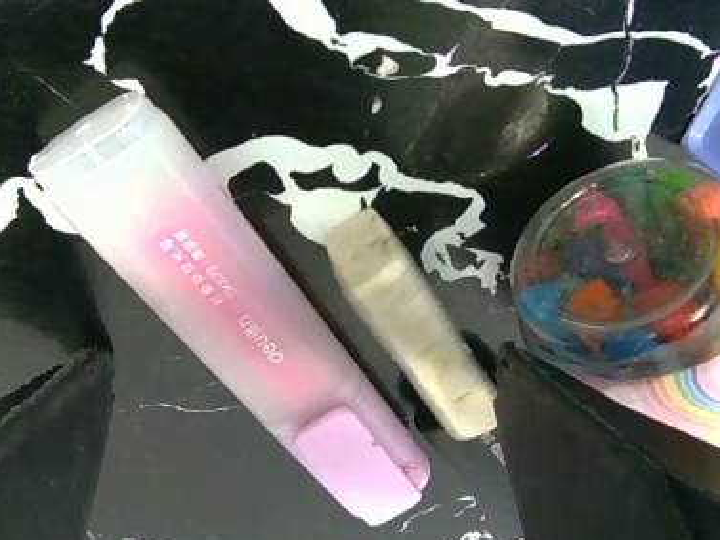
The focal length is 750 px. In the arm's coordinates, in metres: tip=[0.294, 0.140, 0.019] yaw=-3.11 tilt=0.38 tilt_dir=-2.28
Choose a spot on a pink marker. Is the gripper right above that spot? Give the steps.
Pink marker: at (121, 172)
Where the gripper would land: (296, 364)
Error right in the picture ≈ -0.028 m
Error up in the picture ≈ 0.048 m
Picture right, in the arm's axes = (cos(yaw), sin(yaw)) = (cos(-3.11), sin(-3.11)) = (-1.000, -0.032)
Picture up, in the arm's axes = (-sin(yaw), cos(yaw)) = (0.032, -1.000)
Move = error right × picture right + error up × picture up = -0.028 × (-1.000, -0.032) + 0.048 × (0.032, -1.000) = (0.030, -0.047) m
New position = tip + move = (0.294, 0.140) + (0.030, -0.047) = (0.324, 0.093) m
Distance to move = √(0.030² + (-0.047)²) = 0.056 m
Lined up (within 0.02 m)? 0.056 ≥ 0.02, so no
